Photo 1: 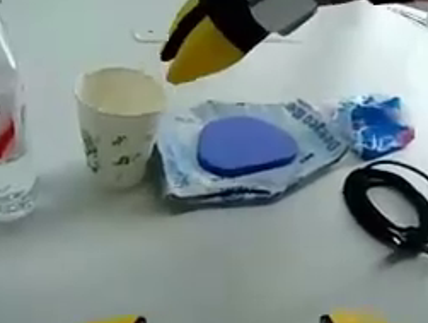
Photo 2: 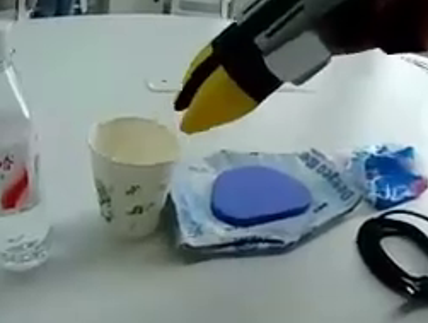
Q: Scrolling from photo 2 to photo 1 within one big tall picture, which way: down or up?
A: down
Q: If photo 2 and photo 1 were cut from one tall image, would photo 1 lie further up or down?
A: down
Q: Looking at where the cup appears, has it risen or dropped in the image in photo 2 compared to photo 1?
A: dropped
